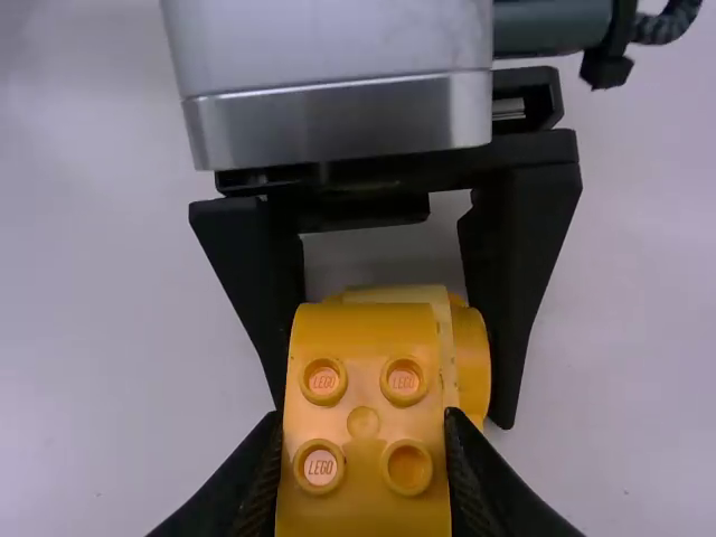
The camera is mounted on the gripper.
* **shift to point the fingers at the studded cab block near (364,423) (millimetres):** right by 0 / up by 9
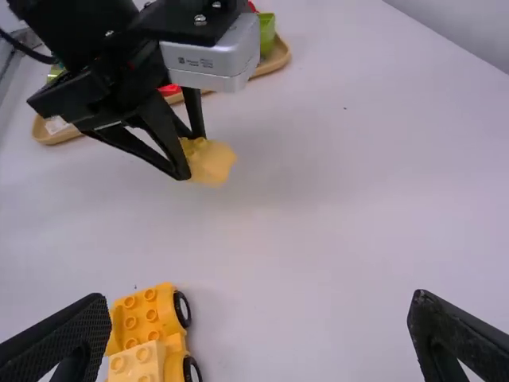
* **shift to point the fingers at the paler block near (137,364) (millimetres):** left by 73 / down by 101
